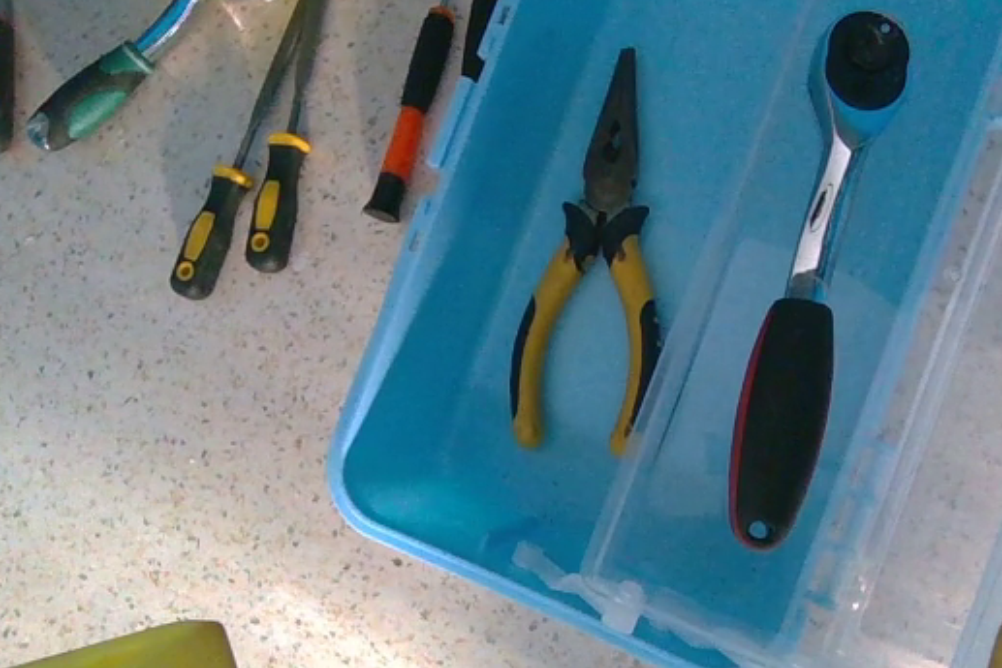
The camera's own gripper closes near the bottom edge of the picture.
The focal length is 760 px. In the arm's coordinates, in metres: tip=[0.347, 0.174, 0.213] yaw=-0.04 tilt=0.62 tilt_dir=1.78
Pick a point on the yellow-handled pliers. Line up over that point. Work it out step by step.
Yellow-handled pliers: at (601, 225)
Going straight down, the gripper lands at: (701, 537)
Offset right in the image ≈ -0.034 m
Offset up in the image ≈ 0.120 m
Image right, in the arm's axes = (cos(yaw), sin(yaw)) = (cos(-0.04), sin(-0.04)) = (0.999, -0.040)
Image up, in the arm's axes = (-sin(yaw), cos(yaw)) = (0.040, 0.999)
Move = offset right · image right + offset up · image up = -0.034 · (0.999, -0.040) + 0.120 · (0.040, 0.999) = (-0.029, 0.121) m
Target = tip + move = (0.347, 0.174) + (-0.029, 0.121) = (0.318, 0.295) m
Distance to move = √((-0.029)² + 0.121²) = 0.124 m
Lined up to begin with (within 0.02 m)? 0.124 ≥ 0.02, so no
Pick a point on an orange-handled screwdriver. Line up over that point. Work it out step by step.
Orange-handled screwdriver: at (433, 45)
Going straight down, the gripper lands at: (701, 537)
Offset right in the image ≈ -0.106 m
Offset up in the image ≈ 0.206 m
Image right, in the arm's axes = (cos(yaw), sin(yaw)) = (cos(-0.04), sin(-0.04)) = (0.999, -0.040)
Image up, in the arm's axes = (-sin(yaw), cos(yaw)) = (0.040, 0.999)
Move = offset right · image right + offset up · image up = -0.106 · (0.999, -0.040) + 0.206 · (0.040, 0.999) = (-0.098, 0.210) m
Target = tip + move = (0.347, 0.174) + (-0.098, 0.210) = (0.249, 0.384) m
Distance to move = √((-0.098)² + 0.210²) = 0.232 m
Lined up to begin with (within 0.02 m)? 0.232 ≥ 0.02, so no
